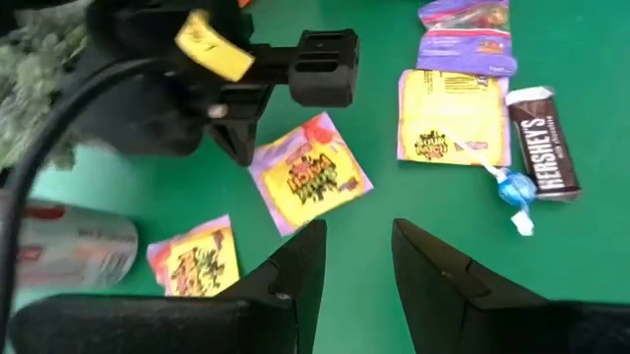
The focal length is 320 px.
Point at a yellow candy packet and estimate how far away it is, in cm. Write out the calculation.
Pixel: (449, 101)
Endpoints: (399, 116), (507, 119)
Apparent size = sqrt((507 - 399)^2 + (119 - 116)^2) = 108 px
True size: about 7.5 cm
Distance from the camera = focal length * true size / apparent size = 320 * 7.5 / 108 = 22.2 cm
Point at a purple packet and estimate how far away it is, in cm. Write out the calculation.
Pixel: (467, 39)
Endpoints: (422, 38), (510, 38)
Apparent size = 510 - 422 = 88 px
True size: about 6.5 cm
Distance from the camera = focal length * true size / apparent size = 320 * 6.5 / 88 = 23.6 cm
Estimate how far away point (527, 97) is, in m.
0.23
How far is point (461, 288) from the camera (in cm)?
6.2
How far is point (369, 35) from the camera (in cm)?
28.6
